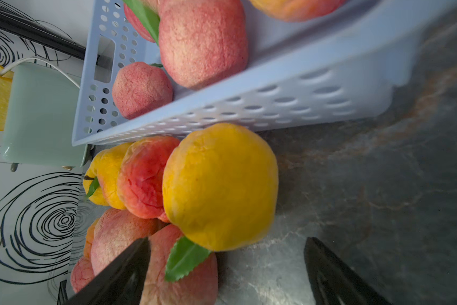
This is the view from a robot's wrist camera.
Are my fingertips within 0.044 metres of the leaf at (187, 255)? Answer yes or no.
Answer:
Yes.
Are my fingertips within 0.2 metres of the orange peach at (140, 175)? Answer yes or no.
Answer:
Yes.
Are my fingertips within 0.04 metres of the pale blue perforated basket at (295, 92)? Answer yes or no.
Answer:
No.
